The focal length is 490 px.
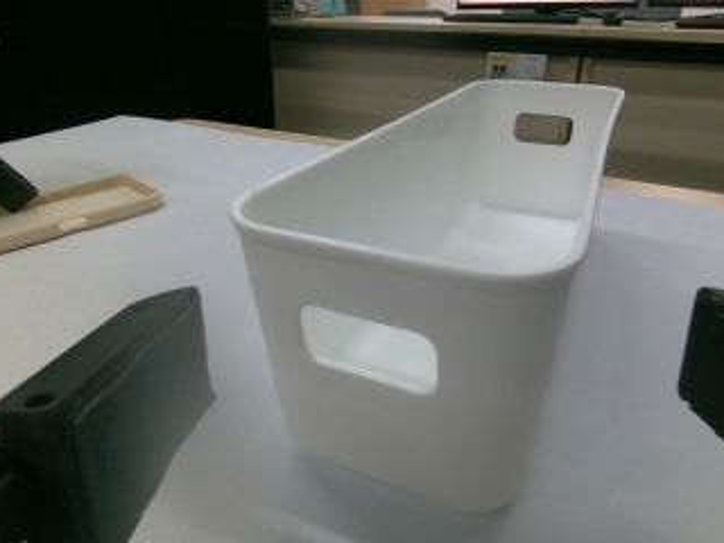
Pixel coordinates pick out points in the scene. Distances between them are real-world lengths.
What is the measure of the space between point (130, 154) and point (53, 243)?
8.36 inches

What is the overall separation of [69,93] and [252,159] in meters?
1.165

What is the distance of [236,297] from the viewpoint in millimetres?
283

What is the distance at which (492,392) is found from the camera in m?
0.124

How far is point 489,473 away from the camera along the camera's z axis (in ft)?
0.470

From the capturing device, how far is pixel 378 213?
0.233 m

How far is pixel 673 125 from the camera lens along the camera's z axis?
1283mm

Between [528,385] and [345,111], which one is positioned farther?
[345,111]

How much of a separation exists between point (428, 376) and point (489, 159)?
202 mm

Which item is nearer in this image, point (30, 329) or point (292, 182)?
point (292, 182)

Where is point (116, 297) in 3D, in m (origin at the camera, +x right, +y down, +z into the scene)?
(-0.139, 0.015, 0.289)

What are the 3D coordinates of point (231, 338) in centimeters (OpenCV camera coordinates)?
(-6.4, 3.3, 25.0)

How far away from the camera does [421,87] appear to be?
60.95 inches

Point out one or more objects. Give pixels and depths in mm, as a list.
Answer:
- white bin [428, 451]: 148 mm
- case [30, 222]: 382 mm

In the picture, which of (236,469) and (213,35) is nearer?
(236,469)

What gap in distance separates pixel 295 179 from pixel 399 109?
1.543m

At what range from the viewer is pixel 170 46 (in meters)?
1.521

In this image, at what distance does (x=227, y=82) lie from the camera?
1494 mm
